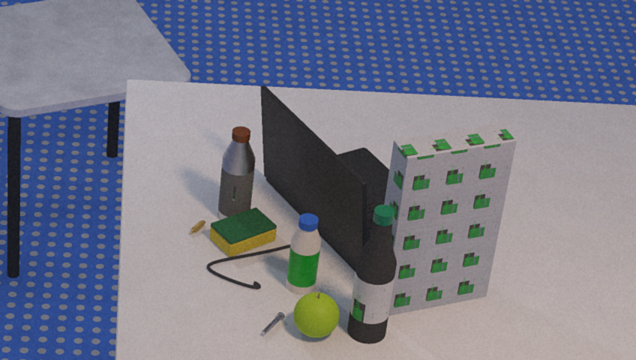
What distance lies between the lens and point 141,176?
10.228ft

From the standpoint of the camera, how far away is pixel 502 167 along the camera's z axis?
278.9 cm

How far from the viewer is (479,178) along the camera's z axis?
9.131 feet

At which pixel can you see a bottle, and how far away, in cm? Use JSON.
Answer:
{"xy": [304, 256], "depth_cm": 285.2}

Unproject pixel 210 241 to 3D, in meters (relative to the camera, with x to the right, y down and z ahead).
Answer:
(-0.175, 0.101, 2.987)

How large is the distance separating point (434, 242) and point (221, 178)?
391mm

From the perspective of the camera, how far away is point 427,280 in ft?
9.40

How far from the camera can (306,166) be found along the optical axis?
2978 mm

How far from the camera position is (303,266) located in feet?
9.40

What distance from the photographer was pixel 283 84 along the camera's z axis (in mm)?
4928

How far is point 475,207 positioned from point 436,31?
2.48m

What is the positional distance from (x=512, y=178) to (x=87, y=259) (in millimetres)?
1335

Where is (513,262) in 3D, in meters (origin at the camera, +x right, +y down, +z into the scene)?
(0.321, 0.135, 3.024)

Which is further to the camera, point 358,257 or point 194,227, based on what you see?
point 194,227

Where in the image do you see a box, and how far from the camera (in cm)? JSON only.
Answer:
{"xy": [446, 214], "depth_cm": 279.9}

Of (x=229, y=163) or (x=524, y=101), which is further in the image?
(x=524, y=101)

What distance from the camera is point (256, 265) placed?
2948mm

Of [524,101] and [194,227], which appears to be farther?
[524,101]

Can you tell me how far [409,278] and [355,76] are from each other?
2.19 meters
